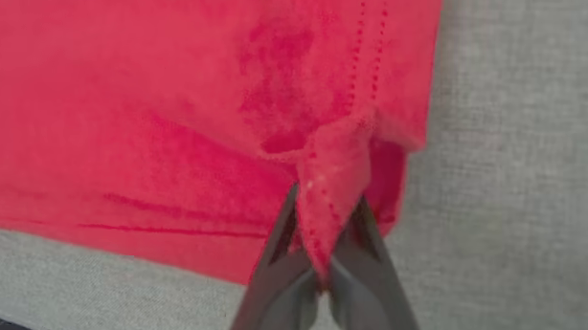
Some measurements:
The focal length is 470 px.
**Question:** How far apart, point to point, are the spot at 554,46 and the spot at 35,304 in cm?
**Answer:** Around 20.0 centimeters.

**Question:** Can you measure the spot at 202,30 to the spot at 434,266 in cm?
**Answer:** Around 9.3 centimeters.

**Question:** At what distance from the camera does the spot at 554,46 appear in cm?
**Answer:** Around 11.1 centimeters.

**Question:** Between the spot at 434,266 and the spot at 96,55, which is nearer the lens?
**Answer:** The spot at 434,266.

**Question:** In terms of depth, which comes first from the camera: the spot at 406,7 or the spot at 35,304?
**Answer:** The spot at 406,7.

